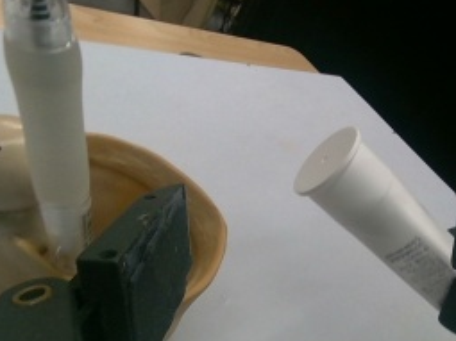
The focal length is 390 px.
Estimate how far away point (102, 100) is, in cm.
28.4
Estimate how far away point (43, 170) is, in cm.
8.2
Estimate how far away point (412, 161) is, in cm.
51.1
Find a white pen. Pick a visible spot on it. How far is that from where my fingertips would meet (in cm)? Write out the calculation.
Where the fingertips would meet: pixel (316, 210), depth ≈ 11.2 cm
White pen: pixel (42, 47), depth ≈ 6.3 cm
Forward = object depth − fingertip depth = 6.3 − 11.2 = -4.9 cm
Right of the fingertips ≈ -4.9 cm
Down from the fingertips ≈ -2.8 cm
Straight-line distance = √(forward² + right² + down²) = √((-4.9)² + (-4.9)² + (-2.8)²) = 7.5 cm
